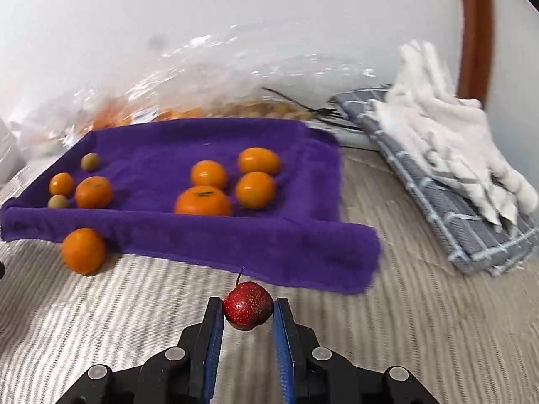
Operator: How long would a straight line from the striped bedcover at pixel x=451, y=352 to the small red fruit at pixel x=246, y=306 be?
A: 47 cm
B: 15 cm
C: 22 cm
D: 32 cm
Robot: B
Operator: Quick one: the striped bedcover or the grey checked cloth, which is farther out from the camera?
A: the striped bedcover
B: the grey checked cloth
Robot: B
Operator: Give the depth of the white towel at pixel x=447, y=124 relative to the camera.
A: 19 cm
B: 3 cm
C: 5 cm
D: 10 cm
Robot: A
Operator: Depth-wise, the purple towel at pixel x=177, y=234 or the small red fruit: which comes first?
A: the small red fruit
B: the purple towel
Robot: A
